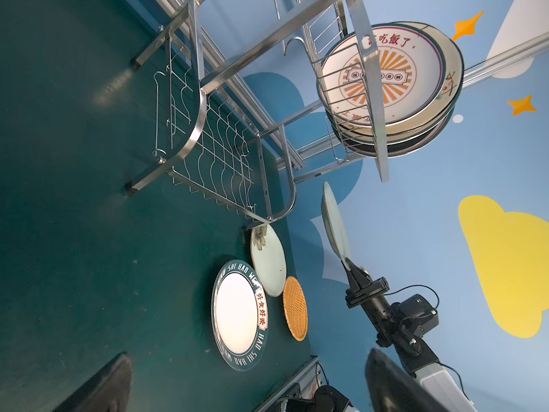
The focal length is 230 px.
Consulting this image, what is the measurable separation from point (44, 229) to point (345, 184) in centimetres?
83.6

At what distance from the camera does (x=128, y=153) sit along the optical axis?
0.321m

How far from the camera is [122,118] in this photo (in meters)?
0.329

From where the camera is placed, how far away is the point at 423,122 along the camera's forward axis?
363mm

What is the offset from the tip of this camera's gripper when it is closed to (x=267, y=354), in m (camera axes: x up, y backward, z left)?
(-0.270, -0.431, 0.007)

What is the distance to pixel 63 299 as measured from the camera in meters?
0.207

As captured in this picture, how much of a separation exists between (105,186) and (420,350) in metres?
0.629

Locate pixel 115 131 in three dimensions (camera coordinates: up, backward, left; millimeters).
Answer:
(99, -313, 228)

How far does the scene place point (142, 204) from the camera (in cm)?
32.1

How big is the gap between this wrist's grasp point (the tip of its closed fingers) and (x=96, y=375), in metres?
0.239

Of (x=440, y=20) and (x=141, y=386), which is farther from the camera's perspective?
(x=440, y=20)

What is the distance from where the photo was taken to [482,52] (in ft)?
2.381

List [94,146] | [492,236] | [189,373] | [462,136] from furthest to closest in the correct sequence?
[462,136]
[492,236]
[189,373]
[94,146]

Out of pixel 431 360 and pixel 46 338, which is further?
pixel 431 360

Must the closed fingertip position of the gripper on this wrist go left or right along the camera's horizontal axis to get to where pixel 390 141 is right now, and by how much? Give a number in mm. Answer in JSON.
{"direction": "right", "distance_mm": 180}

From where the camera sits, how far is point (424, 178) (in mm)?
787

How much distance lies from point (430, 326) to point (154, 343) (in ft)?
1.866

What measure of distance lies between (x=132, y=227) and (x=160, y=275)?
0.076 meters

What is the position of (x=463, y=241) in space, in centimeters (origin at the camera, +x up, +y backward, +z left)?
(-9.8, -71.8, -53.4)

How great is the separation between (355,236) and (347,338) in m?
0.322

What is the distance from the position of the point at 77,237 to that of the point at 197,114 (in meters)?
0.188

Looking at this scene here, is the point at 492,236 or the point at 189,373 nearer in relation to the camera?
the point at 189,373

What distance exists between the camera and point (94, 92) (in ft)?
0.985

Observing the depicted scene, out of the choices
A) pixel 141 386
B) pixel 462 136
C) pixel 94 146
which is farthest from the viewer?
pixel 462 136

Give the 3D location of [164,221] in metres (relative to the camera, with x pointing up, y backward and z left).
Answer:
(-0.024, -0.349, 0.177)

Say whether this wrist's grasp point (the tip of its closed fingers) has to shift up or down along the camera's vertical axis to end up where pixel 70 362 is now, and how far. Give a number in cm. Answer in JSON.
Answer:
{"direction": "down", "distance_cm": 8.7}

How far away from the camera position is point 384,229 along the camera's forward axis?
802 millimetres
